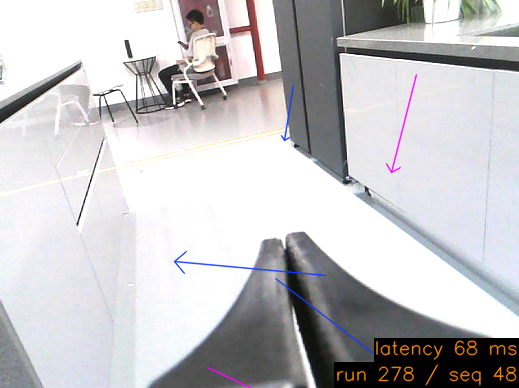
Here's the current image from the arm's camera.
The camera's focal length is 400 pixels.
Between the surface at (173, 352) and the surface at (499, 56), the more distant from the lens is the surface at (173, 352).
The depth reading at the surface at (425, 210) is 1.50 m.
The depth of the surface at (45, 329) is 0.76 m.
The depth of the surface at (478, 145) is 1.19 m.
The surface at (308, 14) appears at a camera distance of 2.09 m.
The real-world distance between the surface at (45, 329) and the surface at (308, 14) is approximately 1.89 m.
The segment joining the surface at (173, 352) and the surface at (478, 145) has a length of 1.13 m.
